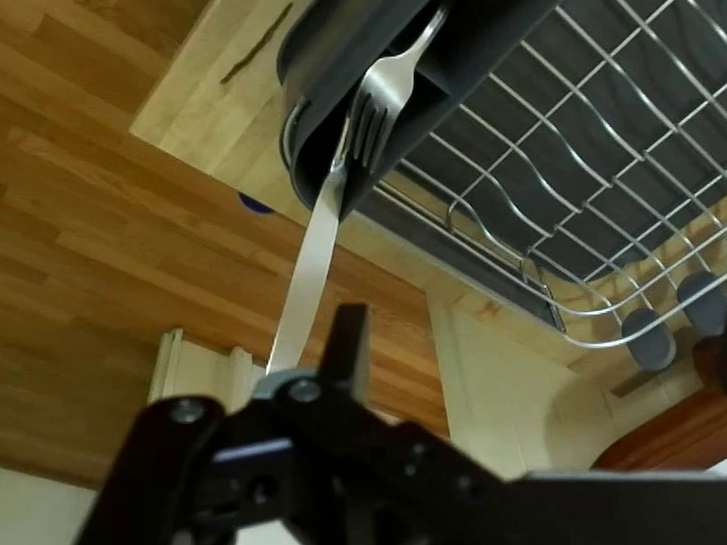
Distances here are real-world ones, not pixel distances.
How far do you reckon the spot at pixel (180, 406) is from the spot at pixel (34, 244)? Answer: 6.0 feet
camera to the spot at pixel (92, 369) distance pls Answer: 6.8 feet
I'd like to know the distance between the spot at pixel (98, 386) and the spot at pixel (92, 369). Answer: 0.3 feet
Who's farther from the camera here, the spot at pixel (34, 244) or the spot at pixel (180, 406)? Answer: the spot at pixel (34, 244)
